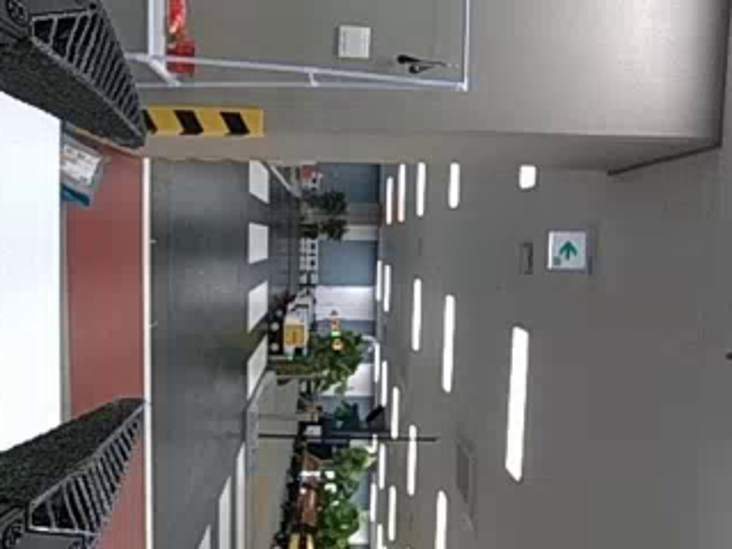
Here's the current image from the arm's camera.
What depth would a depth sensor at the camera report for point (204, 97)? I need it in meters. Point (204, 97) lies at roughly 1.95 metres from the camera.
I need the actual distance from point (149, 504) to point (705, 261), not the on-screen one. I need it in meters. The actual distance between point (149, 504) and point (705, 261) is close to 3.30 metres.
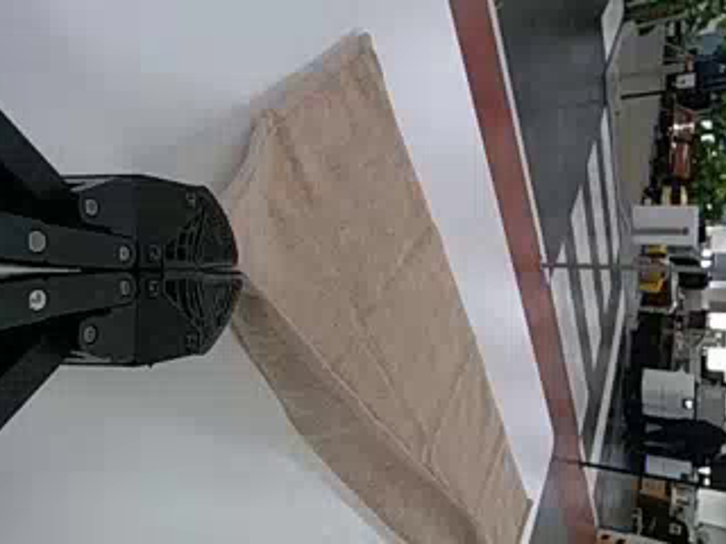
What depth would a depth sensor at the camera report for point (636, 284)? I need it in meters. Point (636, 284) lies at roughly 8.38 metres from the camera.
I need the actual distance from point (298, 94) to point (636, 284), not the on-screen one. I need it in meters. The actual distance between point (298, 94) and point (636, 284) is close to 9.41 metres.
